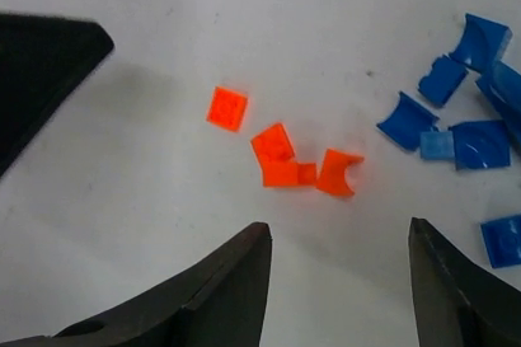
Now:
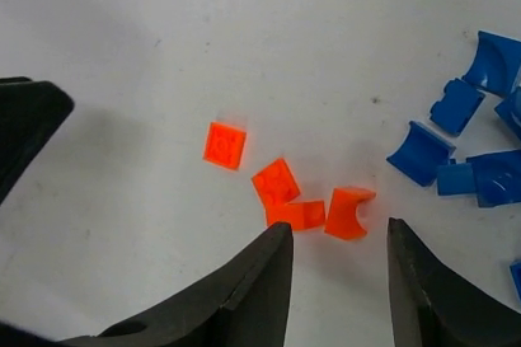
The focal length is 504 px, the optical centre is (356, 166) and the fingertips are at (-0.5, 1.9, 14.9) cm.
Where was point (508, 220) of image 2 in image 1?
[482, 185]
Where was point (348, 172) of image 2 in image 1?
[340, 136]
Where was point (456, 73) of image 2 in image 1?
[444, 50]
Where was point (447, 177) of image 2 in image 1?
[430, 142]
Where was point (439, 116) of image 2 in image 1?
[426, 88]
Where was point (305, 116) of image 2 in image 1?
[304, 84]
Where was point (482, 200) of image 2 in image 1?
[459, 164]
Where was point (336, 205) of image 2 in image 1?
[327, 164]
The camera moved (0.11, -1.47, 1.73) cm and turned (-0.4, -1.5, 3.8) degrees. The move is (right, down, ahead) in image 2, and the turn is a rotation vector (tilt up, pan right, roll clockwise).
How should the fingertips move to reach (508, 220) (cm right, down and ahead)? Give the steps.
In image 1: (482, 185)
Lens distortion: small
Without the rotation = (482, 185) rotated by (0.4, 1.5, -3.8) degrees = (497, 173)
Shift in y = 173 - 220 = -47 px
Pixels from centre = 173 - 166 = 7 px
Depth = (focal length · move down - pixels from centre · move ahead) / shift = (504 · (-1.47) - 7 · 1.73) / (-47) = (-740.88 - 12.11) / (-47) = -752.99 / (-47) = 16.0 cm
Right of the camera = (x - centre x) · depth / focal length = (508 - 356) · 16.0 / 504 = 4.8 cm
Down from the camera = (y - centre y) · depth / focal length = (220 - 166) · 16.0 / 504 = 1.7 cm
Offset = (right, down, depth) - fingertips = (4.8, 1.7, 16.0) - (-0.5, 1.9, 14.9) = (5.3, -0.2, 1.1) cm
Would the fingertips close on that exact spot? no
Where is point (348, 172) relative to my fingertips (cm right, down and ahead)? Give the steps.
In image 1: (340, 136)
Lens distortion: small
Without the rotation = (340, 136) rotated by (0.4, 1.5, -3.8) degrees = (351, 133)
Shift in y = 133 - 172 = -39 px
Pixels from centre = 133 - 166 = -33 px
Depth = (focal length · move down - pixels from centre · move ahead) / shift = (504 · (-1.47) - (-33) · 1.73) / (-39) = (-740.88 - (-57.09)) / (-39) = -683.79 / (-39) = 17.5 cm
Right of the camera = (x - centre x) · depth / focal length = (348 - 356) · 17.5 / 504 = -0.3 cm
Down from the camera = (y - centre y) · depth / focal length = (172 - 166) · 17.5 / 504 = 0.2 cm
Offset = (right, down, depth) - fingertips = (-0.3, 0.2, 17.5) - (-0.5, 1.9, 14.9) = (0.2, -1.7, 2.6) cm
Would the fingertips close on that exact spot? no
